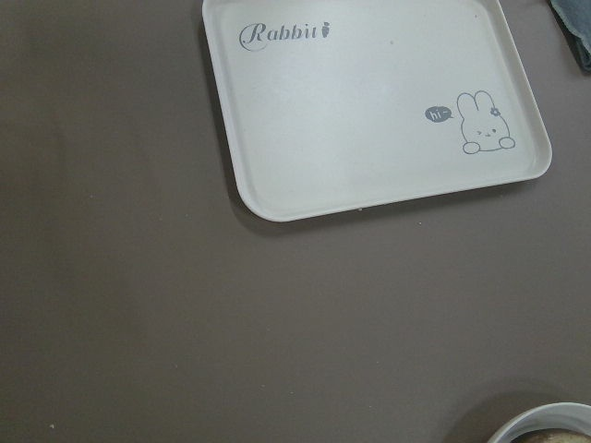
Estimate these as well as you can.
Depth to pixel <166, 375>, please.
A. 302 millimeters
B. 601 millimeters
A
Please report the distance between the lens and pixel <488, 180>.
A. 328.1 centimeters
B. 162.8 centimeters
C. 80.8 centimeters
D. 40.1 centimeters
D
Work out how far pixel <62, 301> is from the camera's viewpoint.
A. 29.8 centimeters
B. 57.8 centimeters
A
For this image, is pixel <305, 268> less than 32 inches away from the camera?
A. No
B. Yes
B
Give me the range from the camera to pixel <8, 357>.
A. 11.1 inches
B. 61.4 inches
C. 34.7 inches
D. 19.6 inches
A
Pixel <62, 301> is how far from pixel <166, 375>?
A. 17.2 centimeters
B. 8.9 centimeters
B
